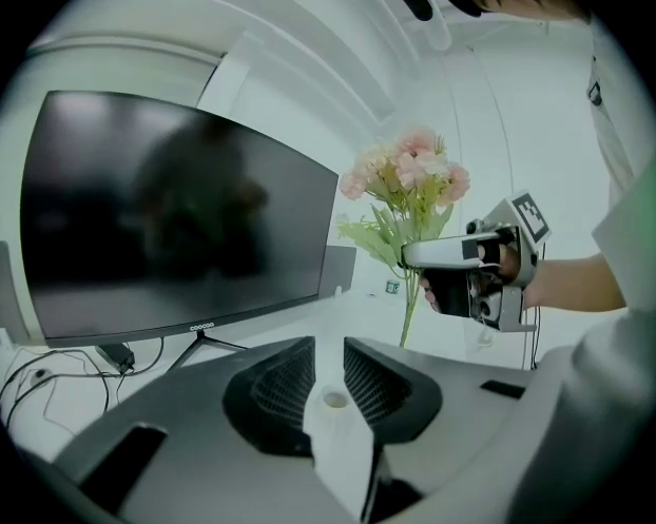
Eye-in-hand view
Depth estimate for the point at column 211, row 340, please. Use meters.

Measured from the camera, the point at column 211, row 340 is 0.294 meters away.

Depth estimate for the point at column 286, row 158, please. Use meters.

Measured from the camera, the point at column 286, row 158 is 0.274 meters away.

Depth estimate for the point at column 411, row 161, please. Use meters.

Measured from the camera, the point at column 411, row 161 is 0.137 meters away.

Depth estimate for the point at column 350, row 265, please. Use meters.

Measured from the camera, the point at column 350, row 265 is 0.798 meters away.

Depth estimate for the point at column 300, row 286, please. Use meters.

Measured from the camera, the point at column 300, row 286 is 0.401 meters away.

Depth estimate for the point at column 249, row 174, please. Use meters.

Measured from the camera, the point at column 249, row 174 is 0.233 meters away.

